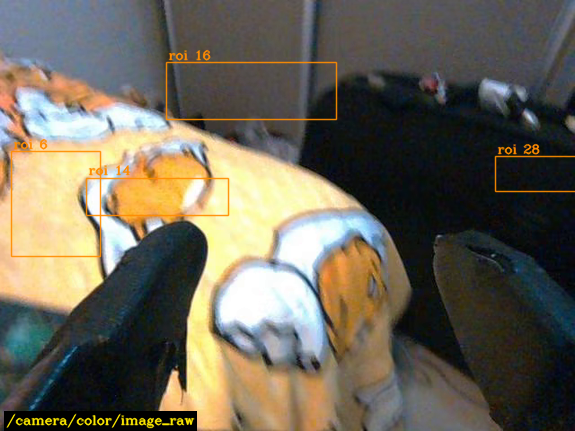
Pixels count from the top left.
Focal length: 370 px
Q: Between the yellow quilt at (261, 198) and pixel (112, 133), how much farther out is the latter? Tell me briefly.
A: About 97 mm further away.
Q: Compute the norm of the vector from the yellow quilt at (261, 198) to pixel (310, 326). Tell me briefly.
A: approx 121 mm
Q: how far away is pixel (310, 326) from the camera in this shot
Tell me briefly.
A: About 279 mm from the camera.
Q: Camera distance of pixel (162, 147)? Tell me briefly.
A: Pixel (162, 147) sits about 395 mm away.
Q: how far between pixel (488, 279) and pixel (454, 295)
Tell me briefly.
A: It comes to 15 mm.
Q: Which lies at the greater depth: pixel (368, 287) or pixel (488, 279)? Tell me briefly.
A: Looks like pixel (368, 287).
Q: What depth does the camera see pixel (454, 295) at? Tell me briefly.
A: Close to 90 mm.
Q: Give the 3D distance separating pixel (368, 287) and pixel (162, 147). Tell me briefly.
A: That's roughly 261 mm.
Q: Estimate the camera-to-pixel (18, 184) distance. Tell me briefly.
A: Pixel (18, 184) sits about 352 mm away.
